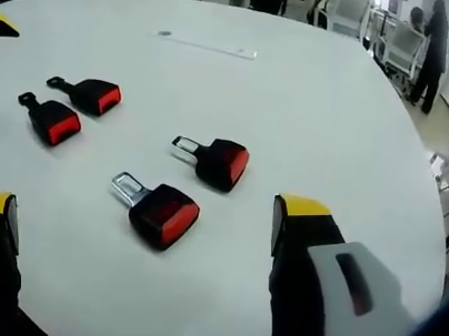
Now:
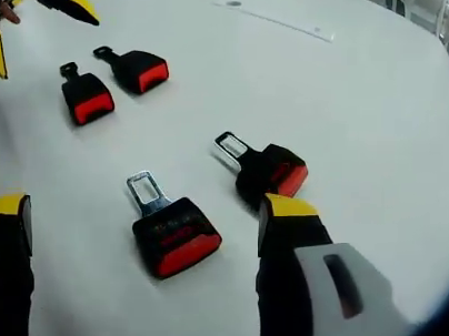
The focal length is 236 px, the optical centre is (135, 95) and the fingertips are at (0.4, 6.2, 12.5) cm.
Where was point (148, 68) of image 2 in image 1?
[104, 93]
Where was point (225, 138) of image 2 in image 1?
[178, 140]
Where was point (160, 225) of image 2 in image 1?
[151, 205]
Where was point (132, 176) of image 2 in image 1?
[115, 177]
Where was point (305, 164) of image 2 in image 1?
[245, 149]
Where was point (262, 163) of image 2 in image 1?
[213, 154]
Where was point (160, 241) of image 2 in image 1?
[155, 216]
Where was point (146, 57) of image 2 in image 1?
[100, 84]
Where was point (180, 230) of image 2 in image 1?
[168, 205]
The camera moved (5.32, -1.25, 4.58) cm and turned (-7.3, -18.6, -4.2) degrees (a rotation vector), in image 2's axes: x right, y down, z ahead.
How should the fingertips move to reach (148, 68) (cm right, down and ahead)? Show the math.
In image 1: (104, 93)
Lens distortion: small
With the camera's turn undone = (104, 93) rotated by (7.3, 18.6, 4.2) degrees = (183, 63)
Parallax in x = 183 - 148 = 35 px
Pixels from centre = 183 - 135 = 48 px
Depth = (focal length * move right - pixels from centre * move ahead) / parallax = (236 * 5.32 - 48 * 4.58) / 35 = (1255.52 - 219.84) / 35 = 1035.68 / 35 = 29.6 cm
Right of the camera = (x - centre x) * depth / focal length = (148 - 135) * 29.6 / 236 = 1.6 cm
Down from the camera = (y - centre y) * depth / focal length = (68 - 95) * 29.6 / 236 = -3.4 cm
Offset = (right, down, depth) - fingertips = (1.6, -3.4, 29.6) - (0.4, 6.2, 12.5) = (1.2, -9.6, 17.1) cm
Would the fingertips close on that exact spot? no
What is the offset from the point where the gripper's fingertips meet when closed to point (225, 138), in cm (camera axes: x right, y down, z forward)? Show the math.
In image 1: (178, 140)
Lens distortion: too large to triangulate
Depth ≈ 21.6 cm
Right of the camera ≈ 8.8 cm
Down from the camera ≈ 4.2 cm
Offset = (right, down, depth) - fingertips = (8.8, 4.2, 21.6) - (0.4, 6.2, 12.5) = (8.4, -2.0, 9.1) cm
Would the fingertips close on that exact spot? no
